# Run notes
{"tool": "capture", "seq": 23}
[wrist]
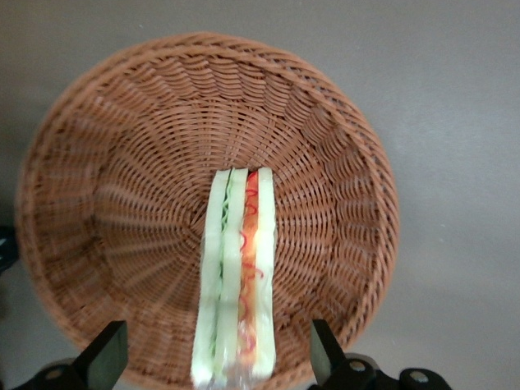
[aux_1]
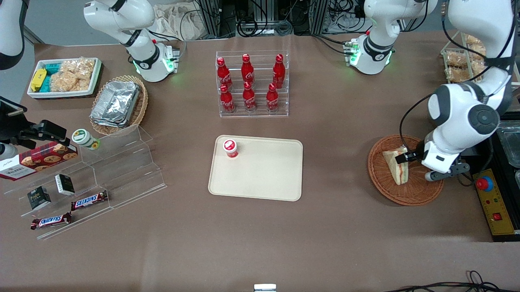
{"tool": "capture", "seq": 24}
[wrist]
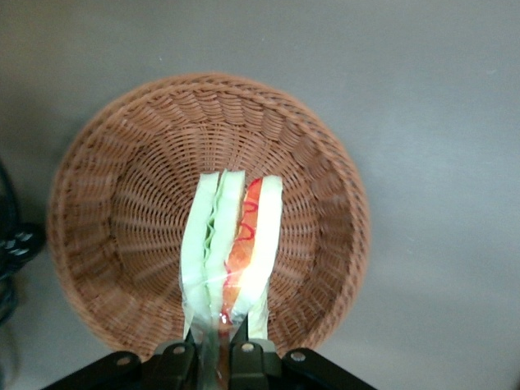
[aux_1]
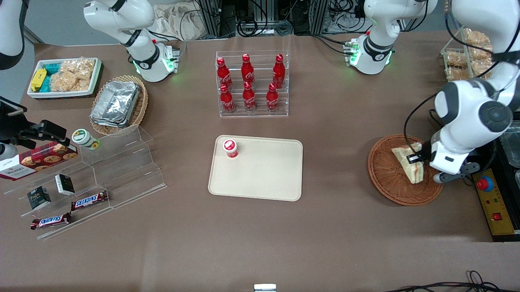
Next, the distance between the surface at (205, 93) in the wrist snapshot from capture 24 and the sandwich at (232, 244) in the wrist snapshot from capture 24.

16.7 cm

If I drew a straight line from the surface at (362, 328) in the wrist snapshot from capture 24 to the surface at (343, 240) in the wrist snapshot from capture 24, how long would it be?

12.9 cm

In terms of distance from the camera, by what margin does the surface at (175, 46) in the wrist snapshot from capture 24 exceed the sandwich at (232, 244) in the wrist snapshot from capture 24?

16.4 cm

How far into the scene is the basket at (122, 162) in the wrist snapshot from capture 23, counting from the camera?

27.3 cm

